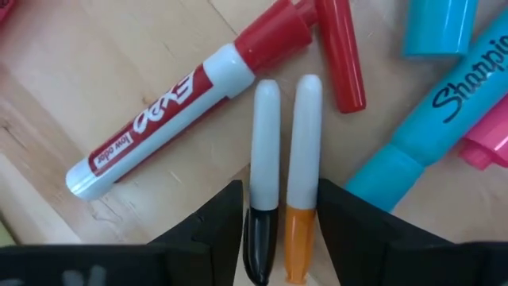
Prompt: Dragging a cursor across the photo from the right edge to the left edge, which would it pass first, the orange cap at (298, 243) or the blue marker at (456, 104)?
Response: the blue marker

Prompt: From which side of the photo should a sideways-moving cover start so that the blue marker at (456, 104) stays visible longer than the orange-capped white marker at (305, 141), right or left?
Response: left

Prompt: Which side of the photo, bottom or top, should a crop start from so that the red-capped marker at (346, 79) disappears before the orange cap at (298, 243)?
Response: top

